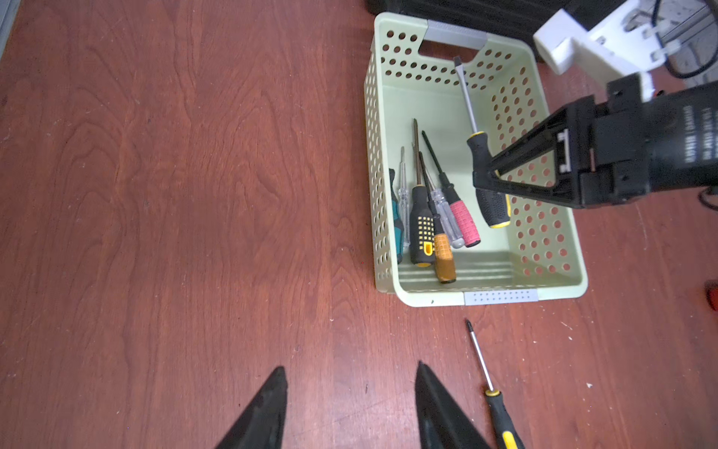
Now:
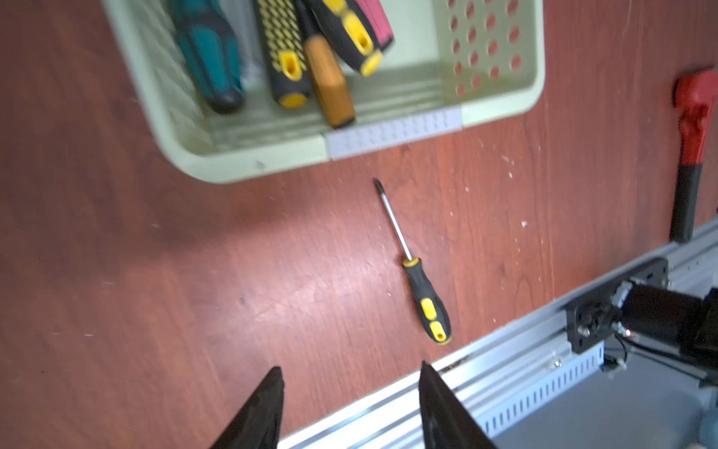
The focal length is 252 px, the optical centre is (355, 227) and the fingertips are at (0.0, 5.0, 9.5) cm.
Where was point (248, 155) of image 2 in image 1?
[428, 295]
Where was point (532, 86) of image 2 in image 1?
[580, 283]
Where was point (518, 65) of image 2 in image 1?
[568, 269]
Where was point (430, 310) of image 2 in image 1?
[511, 444]
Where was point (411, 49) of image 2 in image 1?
[491, 243]
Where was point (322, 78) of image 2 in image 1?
[439, 255]
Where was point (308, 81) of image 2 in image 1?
[434, 256]
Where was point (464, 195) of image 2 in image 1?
[533, 346]
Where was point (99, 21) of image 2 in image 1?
[339, 213]
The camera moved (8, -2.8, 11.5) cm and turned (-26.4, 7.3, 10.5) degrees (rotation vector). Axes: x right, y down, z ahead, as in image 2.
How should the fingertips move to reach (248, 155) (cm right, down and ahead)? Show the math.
In image 1: (428, 295)
Lens distortion: small
Without the rotation = (428, 295) rotated by (26.4, -7.3, -10.5) degrees = (394, 166)
Shift in x = 394 - 248 = 146 px
Pixels from centre = 394 - 355 = 39 px
Depth = (focal length * move right - pixels from centre * move ahead) / shift = (252 * 8 - 39 * 11.5) / 146 = (2016 - 448.5) / 146 = 1567.5 / 146 = 10.7 cm
Right of the camera ≈ -4.6 cm
Down from the camera ≈ -2.9 cm
Offset = (right, down, depth) - fingertips = (-4.6, -2.9, 10.7) - (0.0, 5.0, 9.5) = (-4.6, -7.9, 1.2) cm
Between the fingers? no
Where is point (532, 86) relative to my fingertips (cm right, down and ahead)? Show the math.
In image 1: (580, 283)
Lens distortion: small, but non-square pixels can throw off triangulation
Estimated depth ≈ 15.1 cm
Right of the camera ≈ 10.7 cm
Down from the camera ≈ -7.9 cm
Offset = (right, down, depth) - fingertips = (10.7, -7.9, 15.1) - (0.0, 5.0, 9.5) = (10.7, -12.9, 5.6) cm
Between the fingers? no
